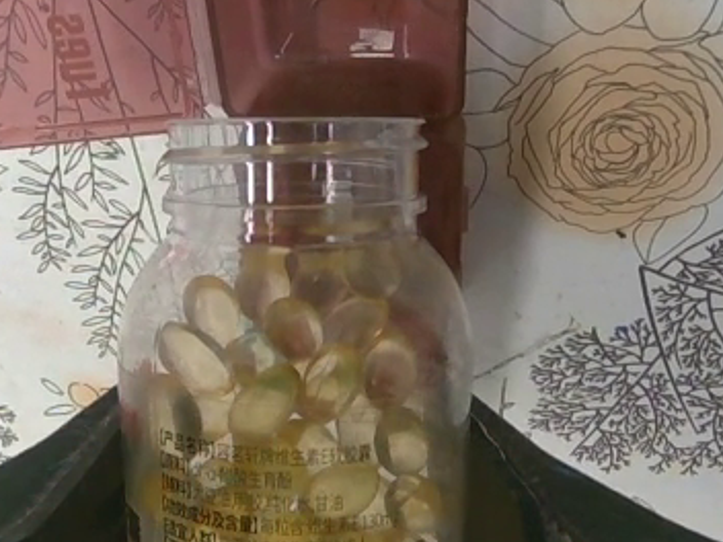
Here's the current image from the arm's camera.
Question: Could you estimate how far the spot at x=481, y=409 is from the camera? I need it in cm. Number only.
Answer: 12.5

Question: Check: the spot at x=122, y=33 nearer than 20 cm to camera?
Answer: Yes

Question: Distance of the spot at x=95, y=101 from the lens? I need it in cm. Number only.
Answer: 12.6

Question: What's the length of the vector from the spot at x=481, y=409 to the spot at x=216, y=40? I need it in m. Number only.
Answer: 0.070

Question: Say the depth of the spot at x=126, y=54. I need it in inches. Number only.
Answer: 4.8

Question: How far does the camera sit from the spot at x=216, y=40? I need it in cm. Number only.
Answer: 12.3

